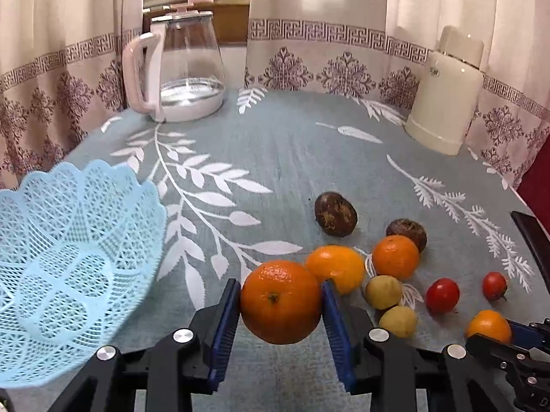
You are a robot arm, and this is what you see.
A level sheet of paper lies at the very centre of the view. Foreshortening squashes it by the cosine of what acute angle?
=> 49 degrees
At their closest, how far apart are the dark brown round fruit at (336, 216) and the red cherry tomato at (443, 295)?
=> 8.6 cm
